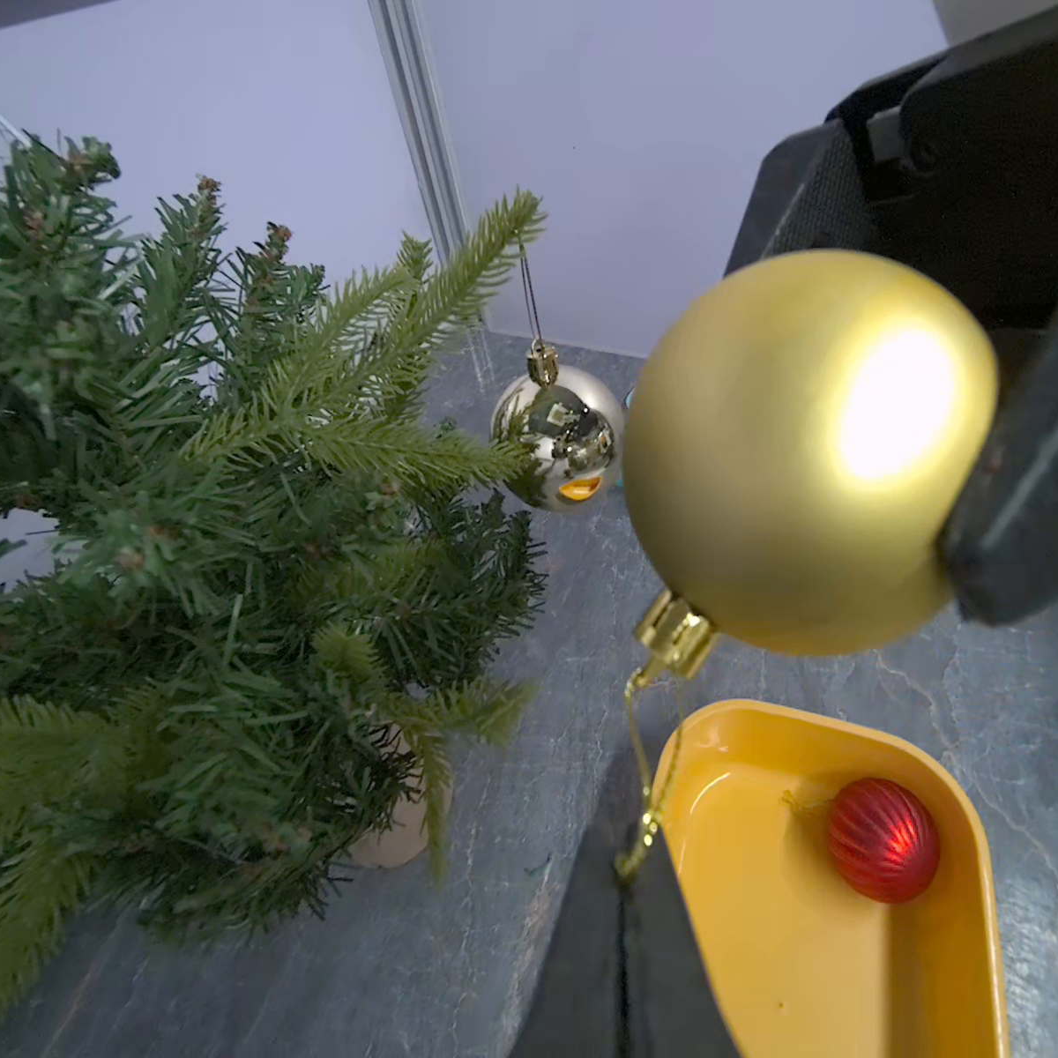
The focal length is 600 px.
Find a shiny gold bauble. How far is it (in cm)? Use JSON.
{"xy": [562, 416], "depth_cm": 24.0}
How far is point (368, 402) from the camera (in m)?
0.218
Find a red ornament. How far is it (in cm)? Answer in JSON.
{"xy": [880, 835], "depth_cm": 31.3}
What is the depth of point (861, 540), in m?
0.069
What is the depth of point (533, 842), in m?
0.371
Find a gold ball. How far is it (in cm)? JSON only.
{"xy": [815, 387], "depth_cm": 6.9}
